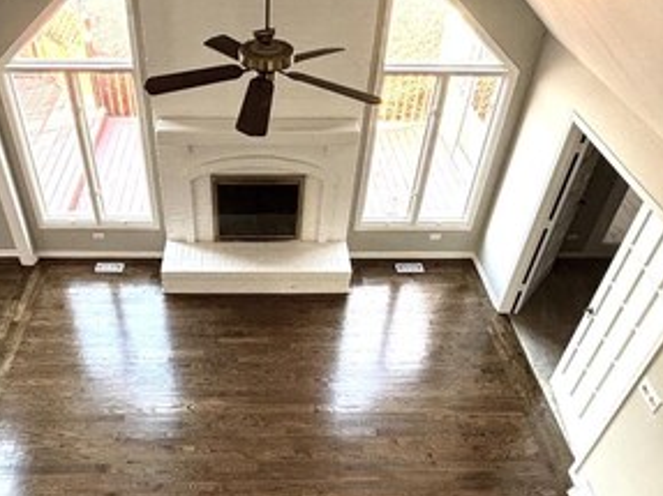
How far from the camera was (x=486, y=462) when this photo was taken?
5154mm

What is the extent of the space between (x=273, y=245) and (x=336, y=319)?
95cm

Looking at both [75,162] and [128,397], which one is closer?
[128,397]

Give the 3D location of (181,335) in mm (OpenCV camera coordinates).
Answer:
(-1326, 778, 5936)

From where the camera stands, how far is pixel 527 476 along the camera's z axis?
5.10 meters

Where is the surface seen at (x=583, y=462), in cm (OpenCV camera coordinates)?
(173, 152, 497)

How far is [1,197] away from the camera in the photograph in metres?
6.12

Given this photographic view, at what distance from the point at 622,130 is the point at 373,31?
1998 millimetres

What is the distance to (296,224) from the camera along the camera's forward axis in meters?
6.62

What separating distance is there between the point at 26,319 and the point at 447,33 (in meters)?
4.33

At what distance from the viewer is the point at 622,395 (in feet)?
15.0

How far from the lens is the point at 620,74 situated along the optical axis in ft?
11.7

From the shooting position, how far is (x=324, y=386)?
5605 millimetres

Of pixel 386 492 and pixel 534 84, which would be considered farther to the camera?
pixel 534 84

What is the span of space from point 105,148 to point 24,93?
3.79 ft

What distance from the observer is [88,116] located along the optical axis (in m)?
5.97

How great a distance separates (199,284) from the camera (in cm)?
638

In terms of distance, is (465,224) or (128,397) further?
(465,224)

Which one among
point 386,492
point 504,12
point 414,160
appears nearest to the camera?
point 386,492

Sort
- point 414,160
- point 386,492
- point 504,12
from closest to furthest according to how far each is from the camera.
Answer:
1. point 386,492
2. point 504,12
3. point 414,160

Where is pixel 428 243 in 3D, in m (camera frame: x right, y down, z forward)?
(0.92, -0.02, 7.07)

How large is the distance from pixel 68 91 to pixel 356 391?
136 inches

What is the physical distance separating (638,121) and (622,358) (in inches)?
61.2
